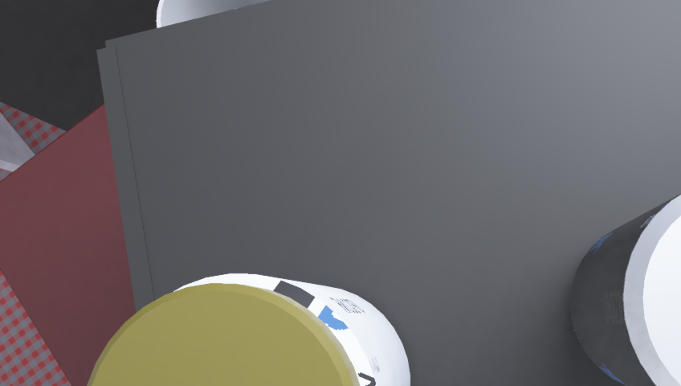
[request] Let me know the depth of pixel x=584, y=260. Answer in metres. A rough figure will do.
[reply] 0.32 m
[request] So is pixel x=581, y=301 further from the camera than 0.1 m, would you say? Return a boolean.
[reply] true
[request] Which has the larger depth value, pixel x=61, y=18 or pixel x=405, y=165?
[reply] pixel x=61, y=18
[request] please estimate depth for pixel x=576, y=122
Answer in metres. A rough figure will do.
[reply] 0.34 m
[request] What is the distance between pixel x=584, y=260 and pixel x=61, y=18, measured point to point, in metres? A rough figure will do.
[reply] 0.75 m
[request] Work out how far pixel x=262, y=259 is from the camera's viewpoint. Answer in metres. A rough figure will do.
[reply] 0.35 m
[request] Say the depth of pixel x=522, y=264. Answer in metres. A rough figure will do.
[reply] 0.34 m
